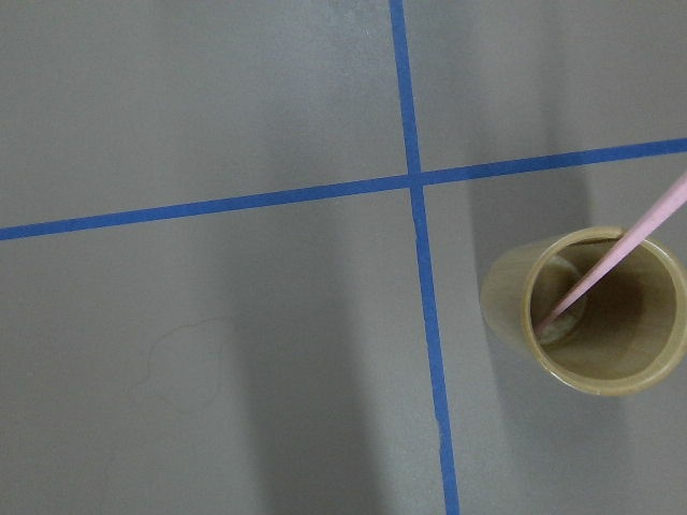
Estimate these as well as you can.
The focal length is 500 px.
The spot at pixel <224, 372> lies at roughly 396 millimetres from the camera.
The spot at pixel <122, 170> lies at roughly 408 millimetres from the camera.
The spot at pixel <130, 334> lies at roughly 406 millimetres from the camera.
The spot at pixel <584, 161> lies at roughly 367 millimetres from the camera.
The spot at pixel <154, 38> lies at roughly 406 millimetres from the camera.
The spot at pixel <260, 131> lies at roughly 395 millimetres from the camera.
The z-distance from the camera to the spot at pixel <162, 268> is 403 millimetres.
